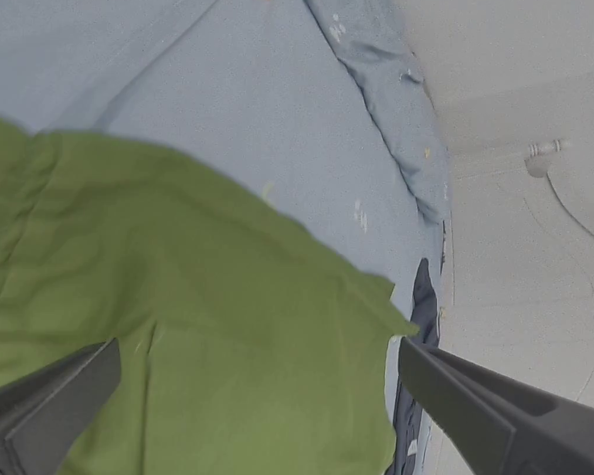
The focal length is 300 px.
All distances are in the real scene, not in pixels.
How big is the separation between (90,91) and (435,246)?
0.993 metres

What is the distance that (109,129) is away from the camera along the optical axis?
0.420 ft

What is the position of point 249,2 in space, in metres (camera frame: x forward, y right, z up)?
(0.235, -0.041, 0.222)

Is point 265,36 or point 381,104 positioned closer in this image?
point 265,36

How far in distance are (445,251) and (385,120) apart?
0.726m

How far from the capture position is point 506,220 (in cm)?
101.3

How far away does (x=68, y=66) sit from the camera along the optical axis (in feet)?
0.349

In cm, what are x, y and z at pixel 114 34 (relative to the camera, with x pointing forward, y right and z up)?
(12.6, -10.0, 11.1)

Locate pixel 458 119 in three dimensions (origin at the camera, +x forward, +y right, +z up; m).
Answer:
(1.448, 0.868, 0.595)

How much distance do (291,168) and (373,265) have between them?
22.5 centimetres

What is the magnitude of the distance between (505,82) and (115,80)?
182.6 centimetres

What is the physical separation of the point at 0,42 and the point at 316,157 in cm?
28.3

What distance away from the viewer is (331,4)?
363mm

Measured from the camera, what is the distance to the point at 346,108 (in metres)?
0.411

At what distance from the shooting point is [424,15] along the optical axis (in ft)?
3.651

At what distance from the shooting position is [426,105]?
699mm

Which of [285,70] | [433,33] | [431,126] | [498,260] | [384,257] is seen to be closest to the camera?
[285,70]

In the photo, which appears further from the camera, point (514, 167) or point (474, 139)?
point (474, 139)

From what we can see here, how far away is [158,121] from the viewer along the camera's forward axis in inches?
6.07

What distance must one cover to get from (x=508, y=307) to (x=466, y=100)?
114.7cm

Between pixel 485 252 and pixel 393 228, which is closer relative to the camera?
pixel 393 228

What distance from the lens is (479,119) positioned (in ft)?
4.454

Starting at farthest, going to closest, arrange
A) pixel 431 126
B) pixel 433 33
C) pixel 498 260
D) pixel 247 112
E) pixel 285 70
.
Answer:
pixel 433 33 → pixel 498 260 → pixel 431 126 → pixel 285 70 → pixel 247 112
